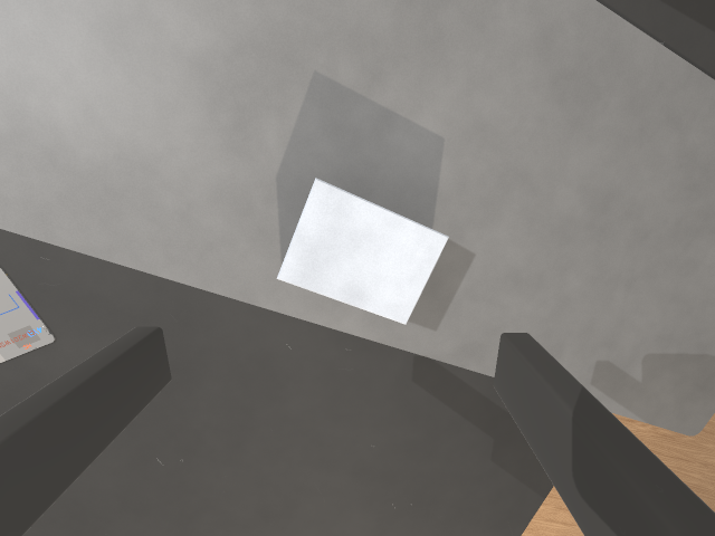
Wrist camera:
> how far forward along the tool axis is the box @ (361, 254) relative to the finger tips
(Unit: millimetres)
approx. 91 millimetres
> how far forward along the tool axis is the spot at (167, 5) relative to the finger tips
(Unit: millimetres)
approx. 106 millimetres
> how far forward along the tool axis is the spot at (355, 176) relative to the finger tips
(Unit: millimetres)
approx. 120 millimetres
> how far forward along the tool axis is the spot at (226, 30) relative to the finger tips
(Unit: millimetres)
approx. 110 millimetres
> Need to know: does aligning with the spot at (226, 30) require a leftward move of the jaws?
yep
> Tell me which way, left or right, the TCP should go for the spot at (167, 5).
left
